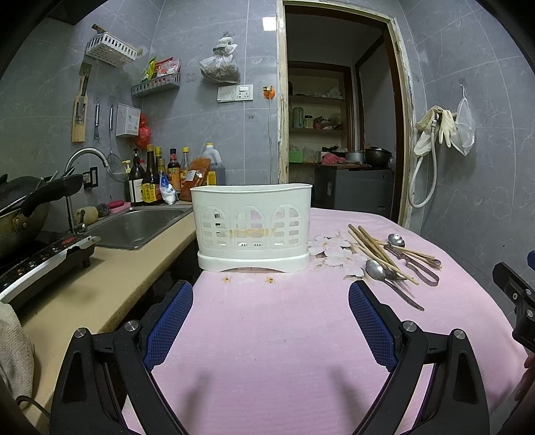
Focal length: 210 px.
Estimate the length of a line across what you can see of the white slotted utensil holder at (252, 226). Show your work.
Physical span ≈ 17.6 cm
Edges: (196, 231), (309, 227)
Apparent span = √((309 − 196)² + (231 − 227)²) = 113 px
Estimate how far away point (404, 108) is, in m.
0.82
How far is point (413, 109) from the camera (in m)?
0.79
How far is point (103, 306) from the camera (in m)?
0.19
